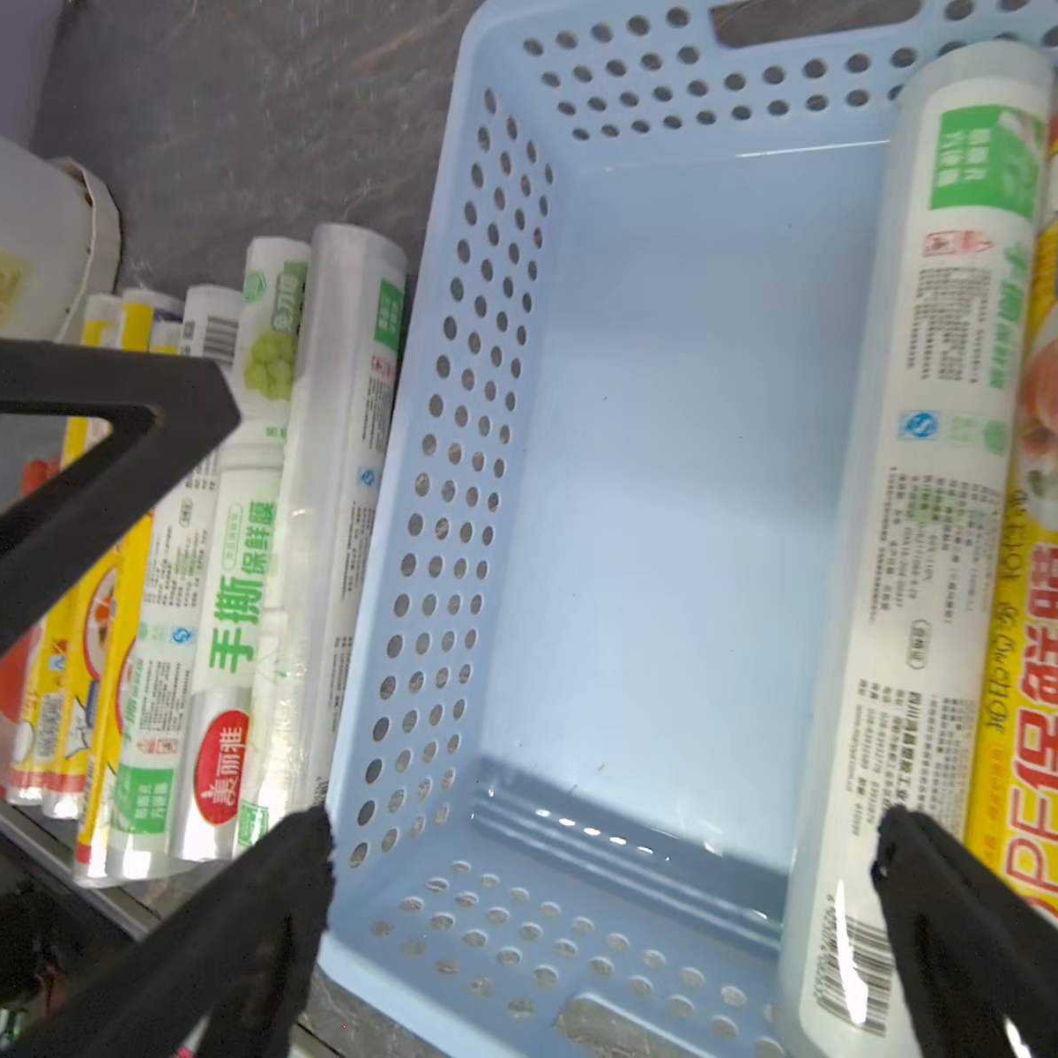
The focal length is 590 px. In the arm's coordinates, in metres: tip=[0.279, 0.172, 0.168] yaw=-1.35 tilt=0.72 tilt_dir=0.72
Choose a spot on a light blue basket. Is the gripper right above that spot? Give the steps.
Light blue basket: at (591, 622)
Spot straight below the gripper: (748, 713)
Error right in the picture ≈ -0.069 m
Error up in the picture ≈ 0.032 m
Picture right, in the arm's axes = (cos(yaw), sin(yaw)) = (cos(-1.35), sin(-1.35)) = (0.219, -0.976)
Picture up, in the arm's axes = (-sin(yaw), cos(yaw)) = (0.976, 0.219)
Move = error right × picture right + error up × picture up = -0.069 × (0.219, -0.976) + 0.032 × (0.976, 0.219) = (0.016, 0.074) m
Target = tip + move = (0.279, 0.172) + (0.016, 0.074) = (0.295, 0.246) m
Distance to move = √(0.016² + 0.074²) = 0.076 m
Lined up (within 0.02 m)? 0.076 ≥ 0.02, so no
